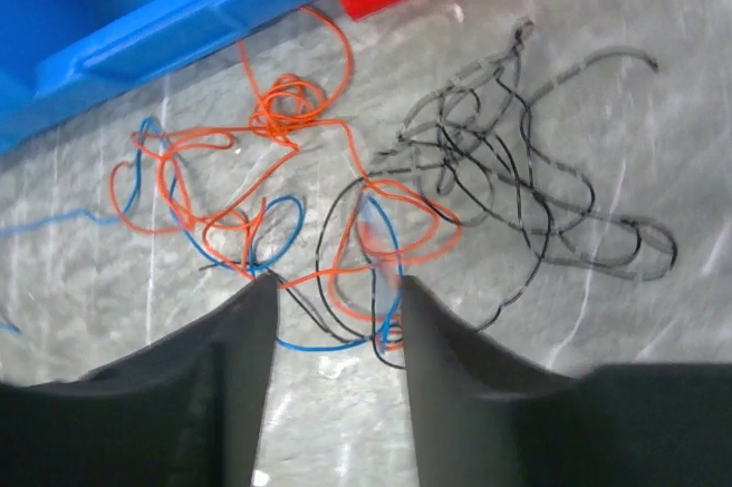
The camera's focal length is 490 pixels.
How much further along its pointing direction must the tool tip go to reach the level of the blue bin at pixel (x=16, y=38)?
0.126 meters forward.
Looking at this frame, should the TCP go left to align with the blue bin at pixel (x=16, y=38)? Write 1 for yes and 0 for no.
1
